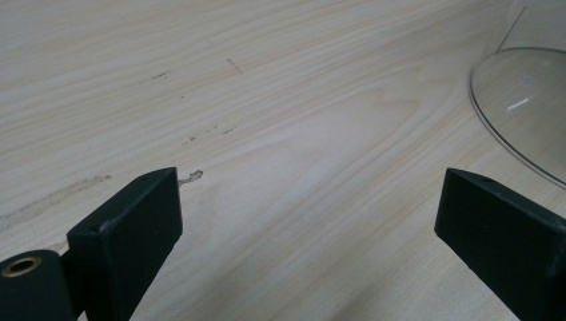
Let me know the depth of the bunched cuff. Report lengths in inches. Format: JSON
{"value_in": null}
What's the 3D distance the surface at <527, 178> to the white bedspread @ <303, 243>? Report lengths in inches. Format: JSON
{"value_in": null}
If I'm looking through this camera, how far away is the counter @ <267, 100>? Report lengths in inches. Format: JSON
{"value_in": 7.0}
the bowl or the surface at <228, 181> nearer to camera
Format: JSON
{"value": "surface at <228, 181>"}
